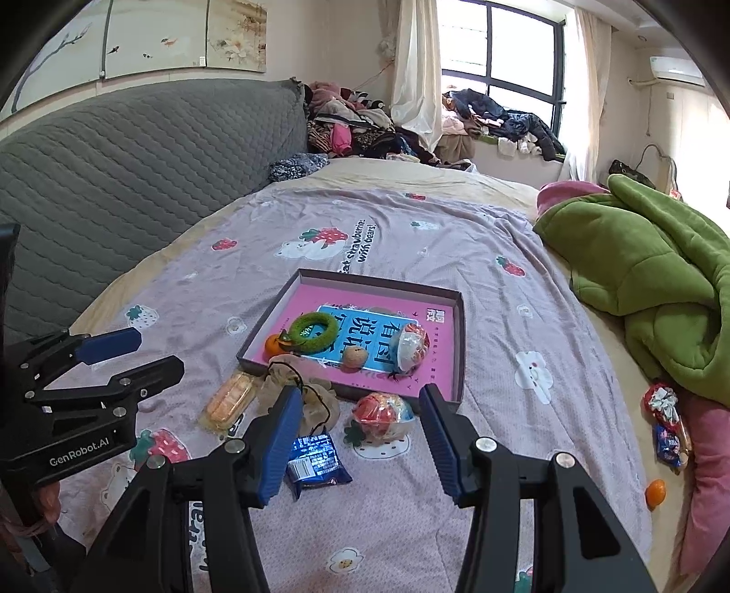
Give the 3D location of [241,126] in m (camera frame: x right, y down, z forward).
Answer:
(-0.541, -0.861, 0.947)

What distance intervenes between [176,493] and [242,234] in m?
0.732

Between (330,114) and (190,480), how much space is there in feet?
6.781

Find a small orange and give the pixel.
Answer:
(656,493)

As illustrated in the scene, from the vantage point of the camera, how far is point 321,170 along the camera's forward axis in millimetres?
1300

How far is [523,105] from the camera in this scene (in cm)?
207.4

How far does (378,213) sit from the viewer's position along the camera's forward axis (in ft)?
2.519

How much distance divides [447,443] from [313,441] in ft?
0.693

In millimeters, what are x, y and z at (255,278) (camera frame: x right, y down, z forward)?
(-217, -83, 536)

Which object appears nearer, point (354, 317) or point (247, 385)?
point (247, 385)

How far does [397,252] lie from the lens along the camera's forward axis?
611mm

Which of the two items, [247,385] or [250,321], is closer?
[247,385]

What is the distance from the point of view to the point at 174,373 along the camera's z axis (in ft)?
0.461

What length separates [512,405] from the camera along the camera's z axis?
0.322 meters

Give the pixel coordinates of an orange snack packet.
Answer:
[228,402]

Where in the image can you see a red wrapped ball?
(382, 413)

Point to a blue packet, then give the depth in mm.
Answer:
(315, 461), 250 mm

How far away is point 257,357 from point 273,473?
1.091 ft

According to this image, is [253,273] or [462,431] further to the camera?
[253,273]

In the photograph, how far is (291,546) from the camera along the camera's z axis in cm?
19.5

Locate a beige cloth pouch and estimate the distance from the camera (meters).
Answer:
(318, 410), 0.302 meters

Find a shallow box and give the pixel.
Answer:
[460, 347]

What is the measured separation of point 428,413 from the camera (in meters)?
0.109
